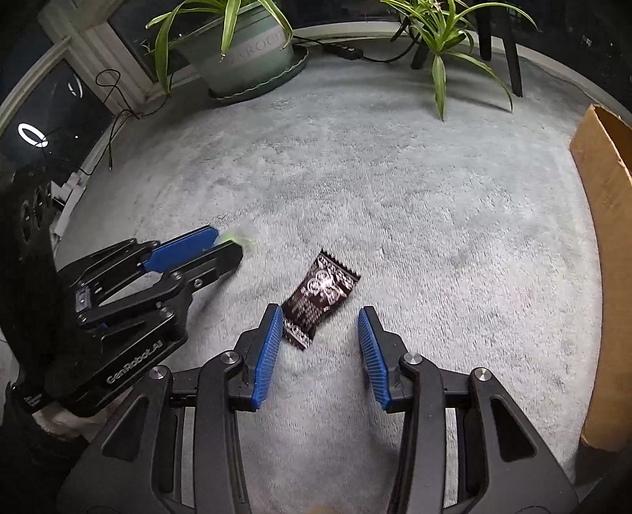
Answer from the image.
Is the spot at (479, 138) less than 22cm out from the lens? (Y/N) Y.
